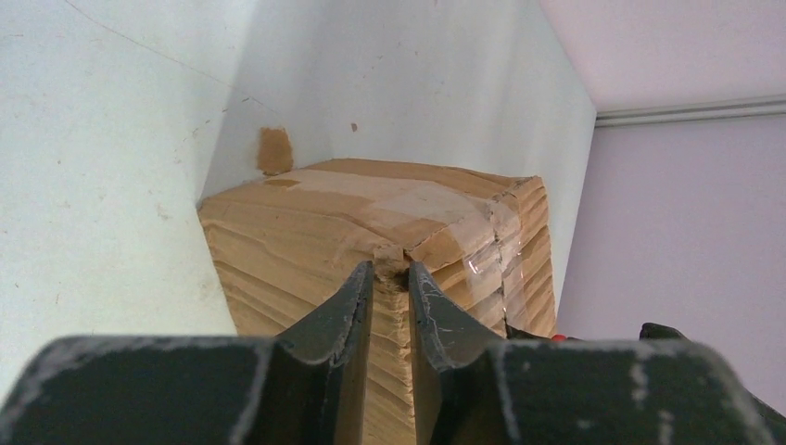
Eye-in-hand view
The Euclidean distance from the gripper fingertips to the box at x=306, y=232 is 59 millimeters.
